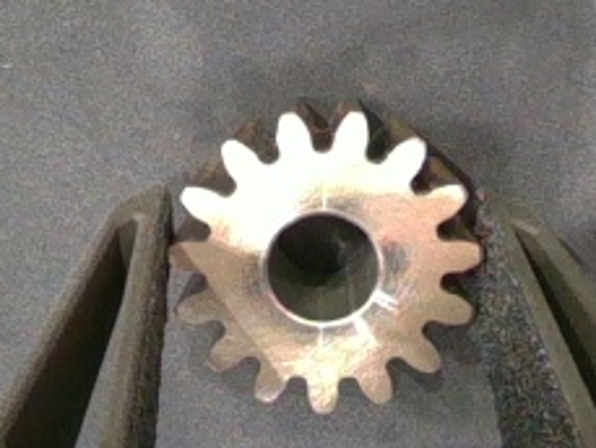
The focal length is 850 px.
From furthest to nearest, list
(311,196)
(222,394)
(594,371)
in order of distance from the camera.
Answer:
(222,394)
(311,196)
(594,371)

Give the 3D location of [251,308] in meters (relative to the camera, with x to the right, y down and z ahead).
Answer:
(-0.007, 0.012, 0.121)

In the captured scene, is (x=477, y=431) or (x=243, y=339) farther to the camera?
(x=477, y=431)

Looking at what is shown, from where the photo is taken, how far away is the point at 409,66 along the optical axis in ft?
0.42

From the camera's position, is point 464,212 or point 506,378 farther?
point 464,212

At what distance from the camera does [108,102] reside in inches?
5.15

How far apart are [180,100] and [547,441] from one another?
0.07 m

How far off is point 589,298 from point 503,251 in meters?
0.01

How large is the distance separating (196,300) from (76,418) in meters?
0.03

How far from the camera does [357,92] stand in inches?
5.12

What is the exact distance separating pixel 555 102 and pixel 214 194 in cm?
5.5

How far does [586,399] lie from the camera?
0.280 ft

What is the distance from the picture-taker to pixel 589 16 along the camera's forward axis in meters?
0.13

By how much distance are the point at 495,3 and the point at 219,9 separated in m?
0.04

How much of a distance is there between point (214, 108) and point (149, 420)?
5.5 centimetres

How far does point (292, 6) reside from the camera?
12.7 centimetres

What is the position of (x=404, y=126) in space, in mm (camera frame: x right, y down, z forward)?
(16, -15, 129)

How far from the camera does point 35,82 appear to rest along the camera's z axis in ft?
0.43

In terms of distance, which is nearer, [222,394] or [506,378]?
[506,378]

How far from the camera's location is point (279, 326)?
122 millimetres

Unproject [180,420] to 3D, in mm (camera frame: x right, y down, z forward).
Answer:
(-20, 34, 144)

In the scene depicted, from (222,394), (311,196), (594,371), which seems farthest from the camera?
(222,394)

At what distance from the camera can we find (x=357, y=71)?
5.10 inches
